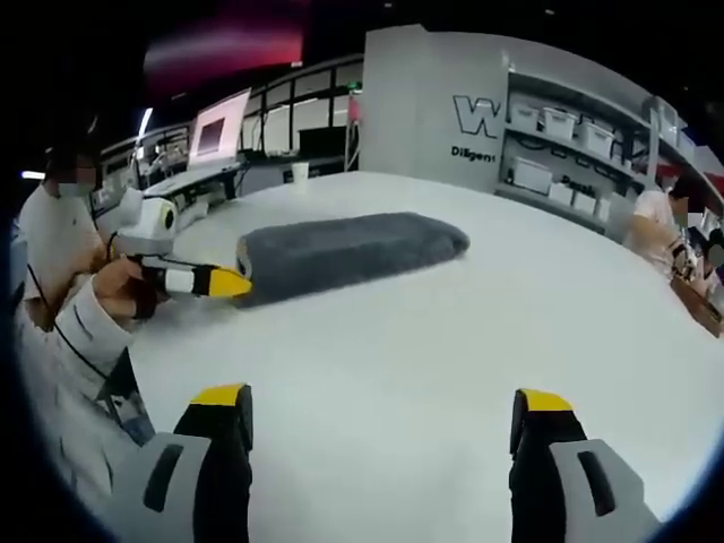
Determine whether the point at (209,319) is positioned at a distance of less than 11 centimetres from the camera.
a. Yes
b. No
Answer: b
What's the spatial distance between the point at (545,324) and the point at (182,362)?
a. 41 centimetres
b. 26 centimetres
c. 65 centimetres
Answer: a
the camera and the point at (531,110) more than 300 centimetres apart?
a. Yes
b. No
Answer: b
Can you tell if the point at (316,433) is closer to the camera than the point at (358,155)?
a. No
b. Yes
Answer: b
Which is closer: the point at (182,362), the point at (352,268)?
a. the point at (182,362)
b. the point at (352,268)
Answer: a
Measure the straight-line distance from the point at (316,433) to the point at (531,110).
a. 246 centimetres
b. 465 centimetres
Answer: a
